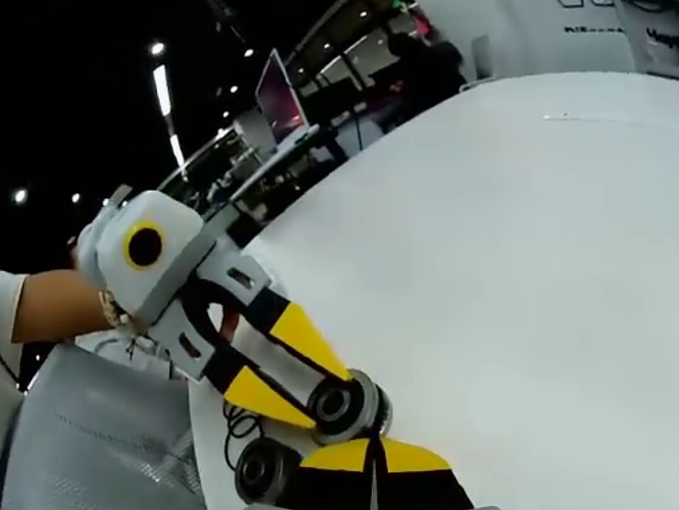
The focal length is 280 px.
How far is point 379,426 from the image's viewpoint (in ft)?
0.366

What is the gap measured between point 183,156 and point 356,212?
5.093 metres

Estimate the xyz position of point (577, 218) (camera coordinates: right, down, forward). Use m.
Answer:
(0.157, -0.033, 0.141)

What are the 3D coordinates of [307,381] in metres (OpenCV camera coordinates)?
(-0.022, 0.082, 0.173)

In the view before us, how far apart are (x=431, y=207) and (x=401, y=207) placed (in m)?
0.041

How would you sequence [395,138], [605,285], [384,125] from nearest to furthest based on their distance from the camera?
[605,285]
[395,138]
[384,125]

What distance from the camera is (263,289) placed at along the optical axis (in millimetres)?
155

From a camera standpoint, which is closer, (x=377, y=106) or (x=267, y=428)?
(x=267, y=428)

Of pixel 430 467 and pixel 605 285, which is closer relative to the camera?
pixel 430 467

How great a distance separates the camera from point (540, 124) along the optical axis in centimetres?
29.3

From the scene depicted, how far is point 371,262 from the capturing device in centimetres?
24.2

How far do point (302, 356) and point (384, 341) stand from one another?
54mm

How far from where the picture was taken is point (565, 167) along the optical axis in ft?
0.626

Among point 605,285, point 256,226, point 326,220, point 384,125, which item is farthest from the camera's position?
point 256,226

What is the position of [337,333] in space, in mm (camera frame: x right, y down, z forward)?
(-2, 55, 194)

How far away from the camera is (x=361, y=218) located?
332 mm

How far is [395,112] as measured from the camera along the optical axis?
1.905m

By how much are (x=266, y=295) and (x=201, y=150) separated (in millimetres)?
5207

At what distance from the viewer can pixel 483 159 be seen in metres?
0.287

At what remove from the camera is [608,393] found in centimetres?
6.3

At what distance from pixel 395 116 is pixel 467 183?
76.44 inches

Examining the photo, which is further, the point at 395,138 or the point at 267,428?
the point at 395,138

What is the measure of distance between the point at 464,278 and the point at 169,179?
5.288 meters
